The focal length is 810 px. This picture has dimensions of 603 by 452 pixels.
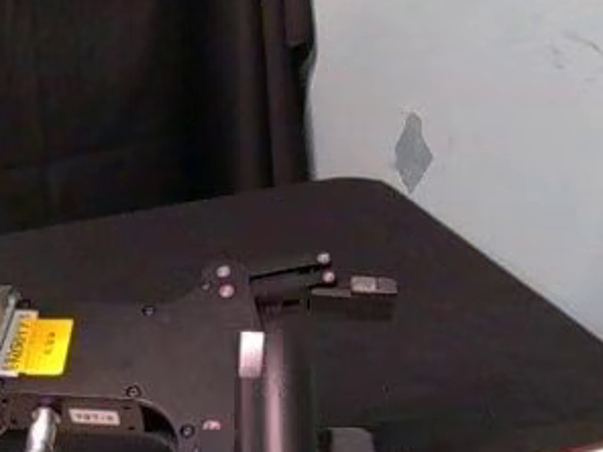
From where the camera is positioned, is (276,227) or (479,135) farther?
(276,227)

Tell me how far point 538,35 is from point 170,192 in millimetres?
515

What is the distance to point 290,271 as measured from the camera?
31.7 centimetres

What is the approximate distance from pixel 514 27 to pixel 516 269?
177 mm

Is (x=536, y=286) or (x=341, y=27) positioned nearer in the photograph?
(x=536, y=286)

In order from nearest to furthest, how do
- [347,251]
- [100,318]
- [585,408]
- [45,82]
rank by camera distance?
[100,318] < [585,408] < [347,251] < [45,82]

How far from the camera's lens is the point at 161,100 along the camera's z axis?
89.3cm

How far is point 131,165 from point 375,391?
0.511m

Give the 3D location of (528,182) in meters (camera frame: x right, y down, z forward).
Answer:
(0.160, -0.031, 0.578)

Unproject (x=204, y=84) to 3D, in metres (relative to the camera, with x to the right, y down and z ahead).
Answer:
(-0.111, -0.163, 0.911)

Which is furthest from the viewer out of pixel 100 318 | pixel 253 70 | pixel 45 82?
pixel 253 70

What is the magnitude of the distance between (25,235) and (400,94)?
359 mm

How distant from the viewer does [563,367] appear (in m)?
0.493

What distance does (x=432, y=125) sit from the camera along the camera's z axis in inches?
27.00

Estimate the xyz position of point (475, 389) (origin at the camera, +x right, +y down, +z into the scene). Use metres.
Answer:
(0.101, 0.095, 0.477)

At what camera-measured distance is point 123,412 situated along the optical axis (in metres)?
0.278

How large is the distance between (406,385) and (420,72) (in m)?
0.308

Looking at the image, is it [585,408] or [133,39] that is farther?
[133,39]

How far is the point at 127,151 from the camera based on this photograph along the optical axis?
2.924 feet

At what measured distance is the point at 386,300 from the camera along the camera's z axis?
1.042ft

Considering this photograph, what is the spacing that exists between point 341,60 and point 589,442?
511 mm

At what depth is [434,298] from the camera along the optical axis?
576 mm

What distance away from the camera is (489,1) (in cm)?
57.9
